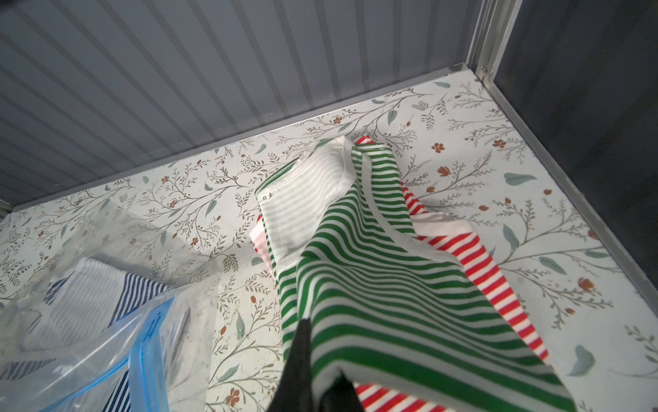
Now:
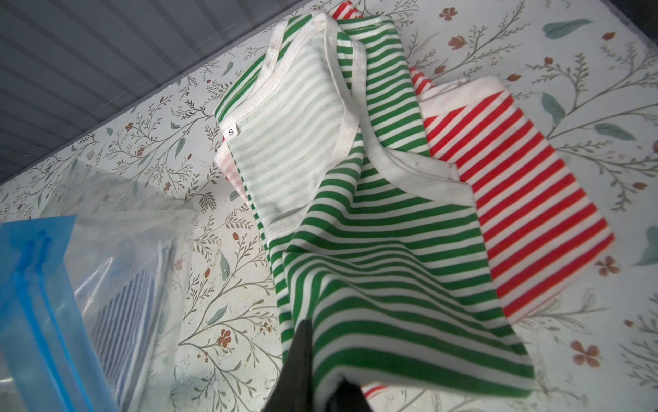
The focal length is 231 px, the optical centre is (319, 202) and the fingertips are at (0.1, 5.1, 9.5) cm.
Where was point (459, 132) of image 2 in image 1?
[444, 250]
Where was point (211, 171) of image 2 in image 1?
[237, 235]
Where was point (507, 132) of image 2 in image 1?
[474, 262]
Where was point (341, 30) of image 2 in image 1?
[355, 146]
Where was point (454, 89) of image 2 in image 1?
[440, 221]
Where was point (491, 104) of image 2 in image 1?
[465, 239]
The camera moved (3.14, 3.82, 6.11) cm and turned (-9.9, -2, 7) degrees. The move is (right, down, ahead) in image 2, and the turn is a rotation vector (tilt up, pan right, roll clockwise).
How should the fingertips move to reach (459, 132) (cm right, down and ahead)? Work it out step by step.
Match in image 1: (444, 250)
Lens distortion: small, but non-square pixels can throw off triangulation
Estimated depth ~ 15.9 cm
Right of the camera ~ 9.7 cm
Down from the camera ~ -4.5 cm
From the fingertips = (right, down, depth) - fingertips = (9.7, -4.5, 15.9) - (0.1, 5.1, 9.5) = (9.6, -9.6, 6.4) cm
Between the fingers? no
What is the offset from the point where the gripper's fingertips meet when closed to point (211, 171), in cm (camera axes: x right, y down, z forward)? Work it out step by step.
Match in image 1: (237, 235)
Lens distortion: small
Without the rotation = (237, 235) rotated by (9.9, 2, -7) degrees = (249, 204)
Disparity in x = 249 - 211 = 38 px
Pixels from centre = 249 - 319 = -70 px
Depth = (focal length * move right - pixels from centre * move ahead) / disparity = (231 * 3.14 - (-70) * 6.11) / 38 = (725.34 - (-427.7)) / 38 = 1153.04 / 38 = 30.3 cm
Right of the camera ~ -14.1 cm
Down from the camera ~ -3.8 cm
From the fingertips = (right, down, depth) - fingertips = (-14.1, -3.8, 30.3) - (0.1, 5.1, 9.5) = (-14.2, -8.9, 20.8) cm
Between the fingers? no
